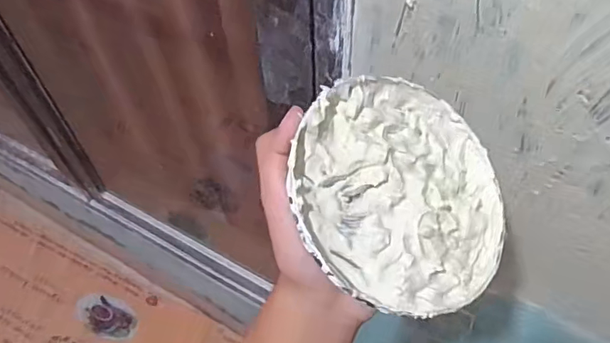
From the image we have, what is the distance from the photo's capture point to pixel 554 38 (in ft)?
1.151

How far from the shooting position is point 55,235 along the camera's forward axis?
5.678ft

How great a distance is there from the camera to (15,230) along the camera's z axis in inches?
67.67

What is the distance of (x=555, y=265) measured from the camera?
0.517 meters

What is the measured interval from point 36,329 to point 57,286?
5.43 inches

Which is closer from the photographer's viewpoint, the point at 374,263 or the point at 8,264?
the point at 374,263

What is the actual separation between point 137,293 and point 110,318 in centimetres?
10.4

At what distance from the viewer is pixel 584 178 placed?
16.72 inches

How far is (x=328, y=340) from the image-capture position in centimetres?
31.5

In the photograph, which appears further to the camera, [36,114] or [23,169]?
[23,169]

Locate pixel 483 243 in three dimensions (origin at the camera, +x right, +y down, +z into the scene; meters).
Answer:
(0.117, 0.047, 0.336)

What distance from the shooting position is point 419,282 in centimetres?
30.1

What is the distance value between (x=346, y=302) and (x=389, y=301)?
0.096 feet

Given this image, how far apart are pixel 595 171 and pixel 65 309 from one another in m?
1.623

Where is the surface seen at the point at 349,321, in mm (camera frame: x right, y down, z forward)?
(27, 91, 313)

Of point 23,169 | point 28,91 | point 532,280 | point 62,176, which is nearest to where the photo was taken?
point 532,280

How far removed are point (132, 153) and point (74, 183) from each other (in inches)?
7.82

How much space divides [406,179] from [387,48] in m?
0.154

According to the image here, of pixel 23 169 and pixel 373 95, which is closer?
pixel 373 95

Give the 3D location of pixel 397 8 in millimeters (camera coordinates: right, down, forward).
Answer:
(72, -127, 401)

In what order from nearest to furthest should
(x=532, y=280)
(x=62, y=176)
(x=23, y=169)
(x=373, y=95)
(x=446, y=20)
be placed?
(x=373, y=95) < (x=446, y=20) < (x=532, y=280) < (x=62, y=176) < (x=23, y=169)

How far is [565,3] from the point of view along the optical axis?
0.329 metres

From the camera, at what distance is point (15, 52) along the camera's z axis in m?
0.948
